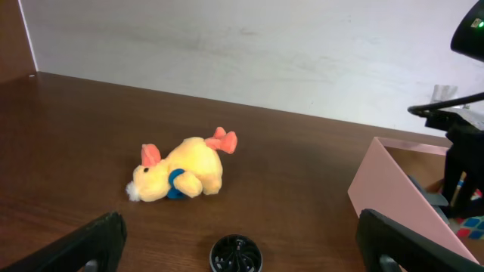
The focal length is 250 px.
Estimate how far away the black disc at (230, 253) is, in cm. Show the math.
True span: about 5.0 cm
Edges: (210, 253), (260, 253)
Span in the image = 260 - 210 = 50 px
Depth = focal length * true span / span in the image = 250 * 5.0 / 50 = 25.0 cm
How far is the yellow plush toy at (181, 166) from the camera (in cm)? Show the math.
True span: about 6.7 cm
Edges: (177, 147), (189, 197)
Span in the image = sqrt((189 - 177)^2 + (197 - 147)^2) = 51 px
Depth = focal length * true span / span in the image = 250 * 6.7 / 51 = 32.8 cm
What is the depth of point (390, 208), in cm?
27.8
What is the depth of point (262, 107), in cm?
61.9
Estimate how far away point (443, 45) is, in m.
0.519
